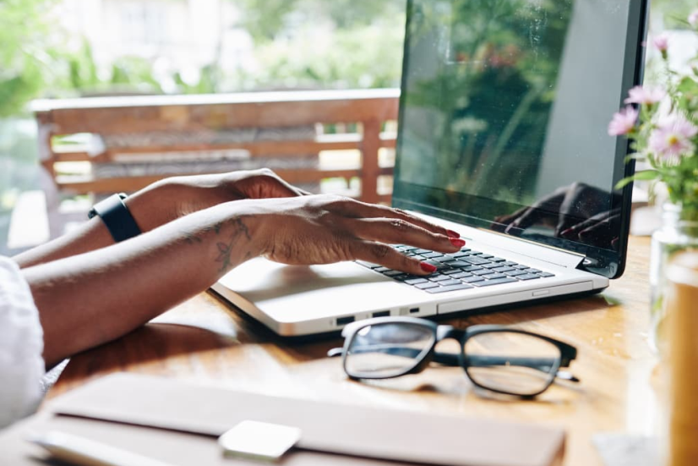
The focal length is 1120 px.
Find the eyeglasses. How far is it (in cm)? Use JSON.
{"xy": [471, 354], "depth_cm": 63.7}
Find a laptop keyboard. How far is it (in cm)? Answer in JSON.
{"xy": [460, 270], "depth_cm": 82.2}
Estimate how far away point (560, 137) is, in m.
0.84
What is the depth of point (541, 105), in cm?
86.3
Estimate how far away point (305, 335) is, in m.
0.69
